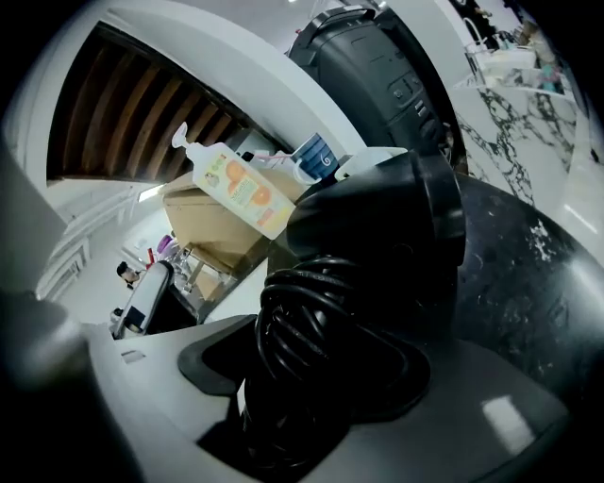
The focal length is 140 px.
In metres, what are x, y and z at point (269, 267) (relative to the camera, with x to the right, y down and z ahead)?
(-0.063, 0.046, 0.271)

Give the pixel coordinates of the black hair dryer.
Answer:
[377, 222]

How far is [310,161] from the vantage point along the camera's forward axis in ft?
0.83

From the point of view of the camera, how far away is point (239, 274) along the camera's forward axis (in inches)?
15.79

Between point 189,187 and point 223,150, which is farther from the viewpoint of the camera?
point 189,187

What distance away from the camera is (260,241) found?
0.41 m

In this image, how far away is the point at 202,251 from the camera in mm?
399

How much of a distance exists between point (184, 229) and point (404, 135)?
1.01 metres

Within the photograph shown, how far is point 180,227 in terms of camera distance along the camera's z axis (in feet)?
1.10

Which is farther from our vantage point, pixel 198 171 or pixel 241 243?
pixel 241 243

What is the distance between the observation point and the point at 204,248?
40.7 cm

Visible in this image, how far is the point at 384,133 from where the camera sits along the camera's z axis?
55.0 cm

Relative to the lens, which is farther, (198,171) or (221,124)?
(221,124)

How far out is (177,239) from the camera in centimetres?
35.6

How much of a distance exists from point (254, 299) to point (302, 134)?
89.6 centimetres

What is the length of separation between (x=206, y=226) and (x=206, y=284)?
252 mm

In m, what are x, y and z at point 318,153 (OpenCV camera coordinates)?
(0.032, -0.173, 0.245)

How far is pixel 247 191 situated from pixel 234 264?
296 mm
